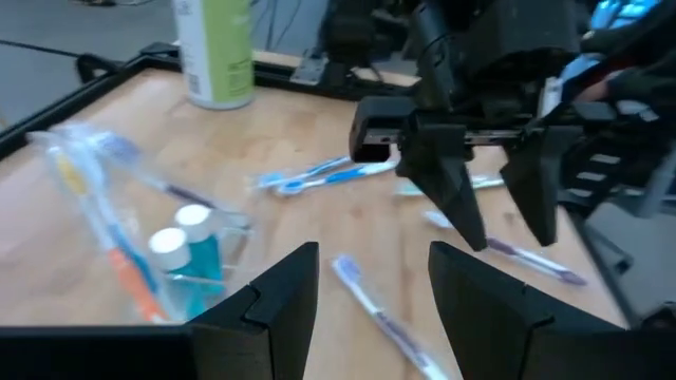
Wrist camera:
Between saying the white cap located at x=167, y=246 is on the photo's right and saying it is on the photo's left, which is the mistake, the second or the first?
the first

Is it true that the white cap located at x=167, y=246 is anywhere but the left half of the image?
no

